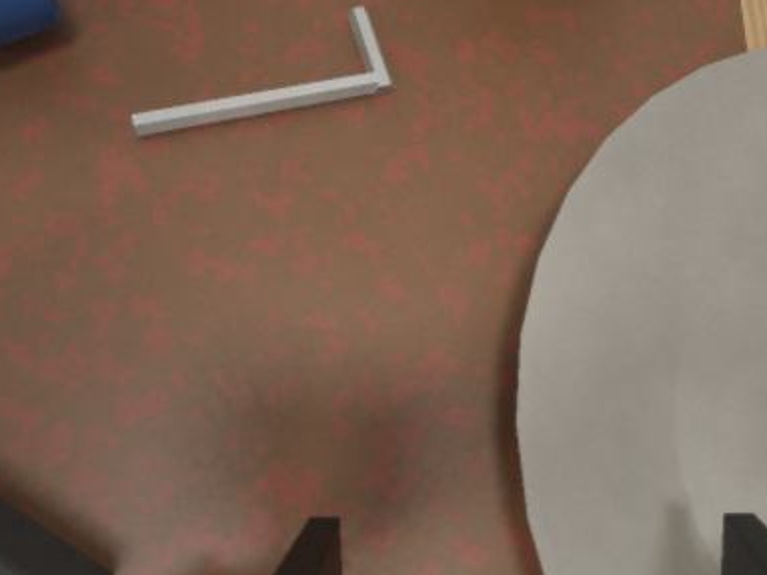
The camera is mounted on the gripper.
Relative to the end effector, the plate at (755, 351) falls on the right.
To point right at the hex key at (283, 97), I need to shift 5.5 cm left and 8.6 cm up.
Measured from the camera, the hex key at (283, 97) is 17.4 cm away.
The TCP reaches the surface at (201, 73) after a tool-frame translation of 7.5 cm left, 9.2 cm up and 5.6 cm forward.
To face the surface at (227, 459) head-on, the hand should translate 6.0 cm left and 1.1 cm up.
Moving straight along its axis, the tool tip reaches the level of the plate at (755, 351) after 4.8 cm.
